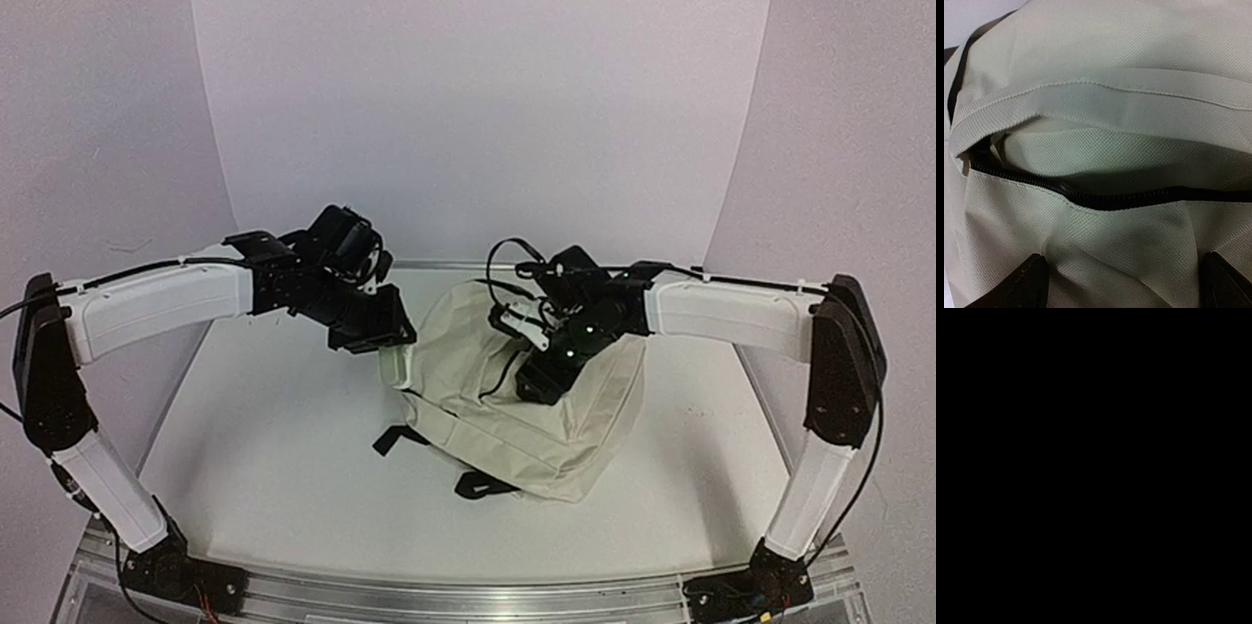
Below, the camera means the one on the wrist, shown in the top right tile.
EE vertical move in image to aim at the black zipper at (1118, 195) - Up.
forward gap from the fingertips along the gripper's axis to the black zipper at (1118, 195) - 0.009 m.
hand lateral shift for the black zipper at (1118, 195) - Left 0.005 m.
